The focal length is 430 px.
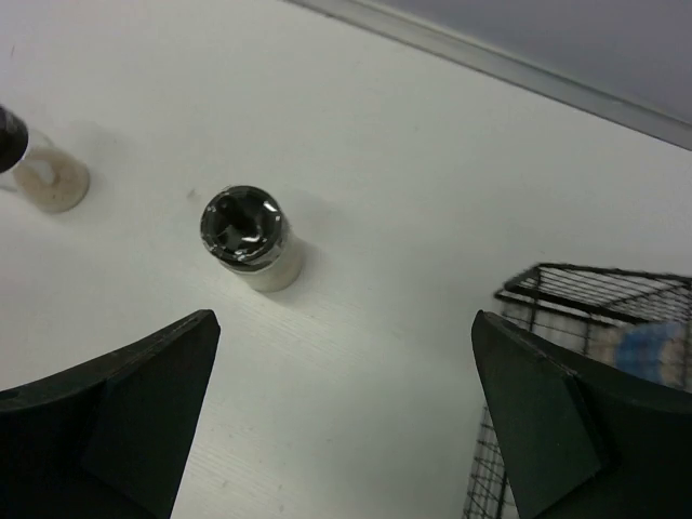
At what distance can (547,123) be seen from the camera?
0.441 metres

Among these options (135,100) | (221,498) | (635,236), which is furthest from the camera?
(135,100)

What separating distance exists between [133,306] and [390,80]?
13.89 inches

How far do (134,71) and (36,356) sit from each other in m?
0.317

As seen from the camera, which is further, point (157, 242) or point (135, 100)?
point (135, 100)

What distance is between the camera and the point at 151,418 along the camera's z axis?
0.101 m

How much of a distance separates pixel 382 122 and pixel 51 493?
43.0cm

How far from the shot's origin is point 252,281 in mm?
361

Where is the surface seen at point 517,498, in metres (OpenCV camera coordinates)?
(0.045, 0.062, 0.109)

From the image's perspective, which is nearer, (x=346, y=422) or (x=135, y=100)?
(x=346, y=422)

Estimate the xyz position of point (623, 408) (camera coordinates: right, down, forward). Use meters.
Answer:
(0.044, 0.024, 0.066)

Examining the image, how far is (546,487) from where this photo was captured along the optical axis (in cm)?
9.2

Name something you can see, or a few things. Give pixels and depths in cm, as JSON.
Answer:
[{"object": "basket", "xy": [588, 292], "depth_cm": 39.4}]

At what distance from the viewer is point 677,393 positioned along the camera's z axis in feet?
0.249

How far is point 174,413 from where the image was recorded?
0.371 ft

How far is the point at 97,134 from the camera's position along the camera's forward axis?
0.457 metres

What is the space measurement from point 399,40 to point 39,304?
0.468 meters

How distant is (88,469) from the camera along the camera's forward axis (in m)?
0.076
